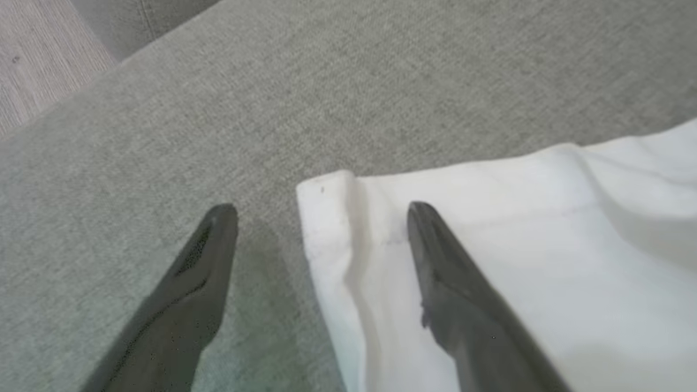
What distance separates point (405,86) from the camera? A rough figure will do. Use a full sentence.
The distance between the lens and point (405,86) is 12 centimeters.
So how far away from us is point (461,202) in this picture? A rough figure will do. Use a full sentence.
The distance from the camera to point (461,202) is 11 centimeters.
Point (133,131) — depth? A rough figure will do. Use a full sentence.
The camera sees point (133,131) at a depth of 13 centimeters.
Depth reading at point (36,236)? A rough figure will do. Use a full sentence.
From the viewpoint of this photo, point (36,236) is 12 centimeters away.
